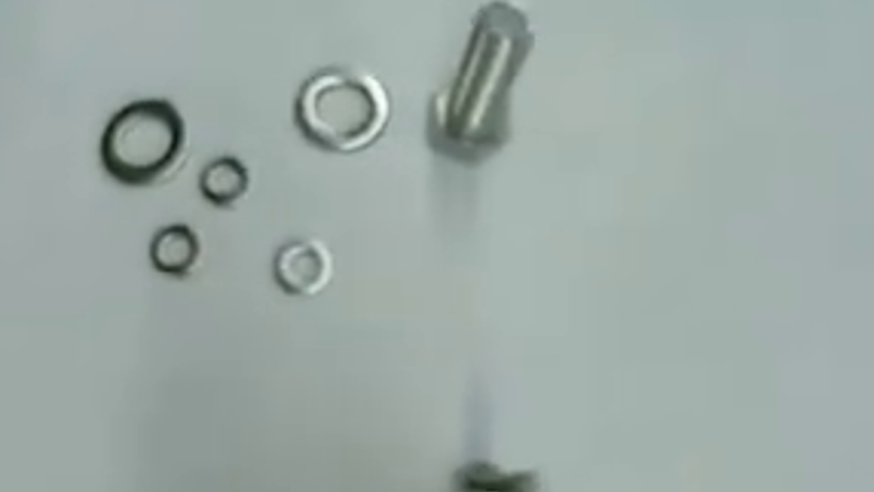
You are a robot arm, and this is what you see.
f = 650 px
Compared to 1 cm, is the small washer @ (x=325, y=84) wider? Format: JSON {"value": true}
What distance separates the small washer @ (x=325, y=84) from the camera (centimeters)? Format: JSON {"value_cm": 24.3}
